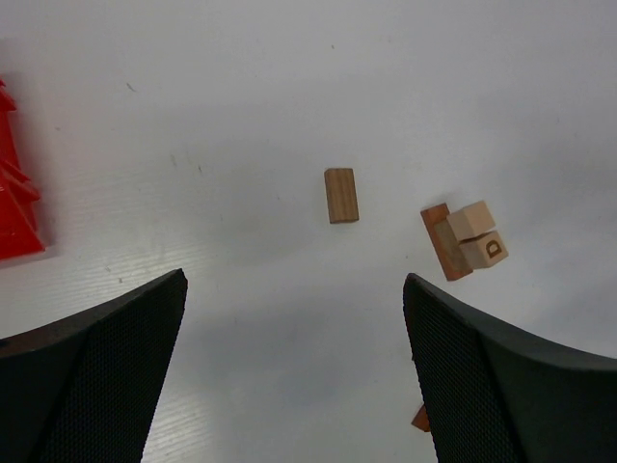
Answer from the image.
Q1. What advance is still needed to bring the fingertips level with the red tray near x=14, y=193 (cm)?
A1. 13.3cm.

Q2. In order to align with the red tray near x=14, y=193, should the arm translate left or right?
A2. Left.

